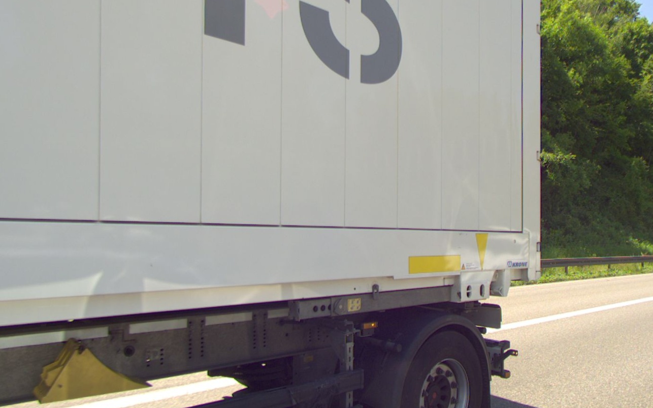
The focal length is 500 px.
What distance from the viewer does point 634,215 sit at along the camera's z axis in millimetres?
40877

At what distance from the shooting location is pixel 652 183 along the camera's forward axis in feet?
150

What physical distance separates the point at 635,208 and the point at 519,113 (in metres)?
43.8

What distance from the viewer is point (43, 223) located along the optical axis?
1.83m

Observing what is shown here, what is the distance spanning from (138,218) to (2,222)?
448 millimetres

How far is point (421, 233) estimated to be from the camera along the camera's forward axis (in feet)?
10.0

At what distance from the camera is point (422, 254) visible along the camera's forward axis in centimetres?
305

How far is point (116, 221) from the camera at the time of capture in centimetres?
196

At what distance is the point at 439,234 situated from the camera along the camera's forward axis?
318 cm

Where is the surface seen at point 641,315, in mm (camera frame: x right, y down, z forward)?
(6113, 2088, 9396)

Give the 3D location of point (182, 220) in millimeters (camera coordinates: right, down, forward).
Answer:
(-604, 70, 2156)

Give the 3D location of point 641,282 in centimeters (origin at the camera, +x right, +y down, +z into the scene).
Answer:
(1085, 260, 1674)

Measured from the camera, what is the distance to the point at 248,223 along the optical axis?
2.32 metres

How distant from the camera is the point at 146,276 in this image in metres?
2.04
